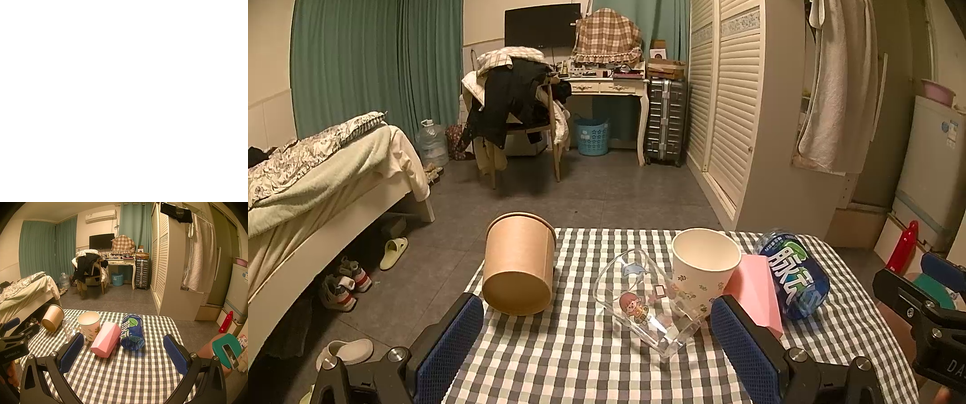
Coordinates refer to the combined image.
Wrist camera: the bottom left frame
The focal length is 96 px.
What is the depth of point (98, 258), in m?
1.47
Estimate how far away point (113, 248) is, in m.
2.02
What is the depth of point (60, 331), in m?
0.30
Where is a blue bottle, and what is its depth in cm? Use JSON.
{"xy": [132, 331], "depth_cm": 23.9}
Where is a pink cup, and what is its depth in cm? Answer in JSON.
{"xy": [107, 341], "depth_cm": 22.7}
